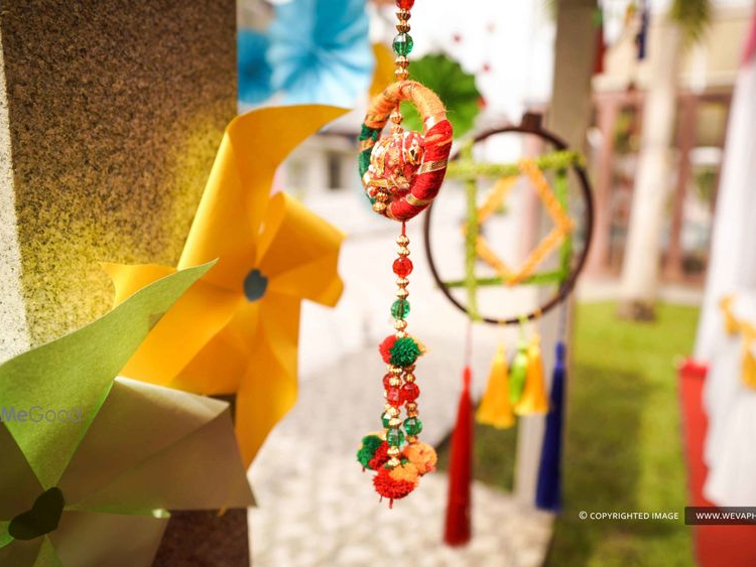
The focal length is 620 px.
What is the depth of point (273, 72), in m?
0.500
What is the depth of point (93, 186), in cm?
32.2
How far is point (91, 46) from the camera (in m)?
0.313
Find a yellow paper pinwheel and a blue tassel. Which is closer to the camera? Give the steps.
Yellow paper pinwheel: pixel (244, 278), depth ~ 35.5 cm
Blue tassel: pixel (553, 439), depth ~ 69.3 cm
Depths: 35.5 < 69.3
Closer to the camera: yellow paper pinwheel
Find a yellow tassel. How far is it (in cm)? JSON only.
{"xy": [497, 395], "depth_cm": 61.5}
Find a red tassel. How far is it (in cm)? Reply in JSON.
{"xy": [461, 471], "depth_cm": 62.9}
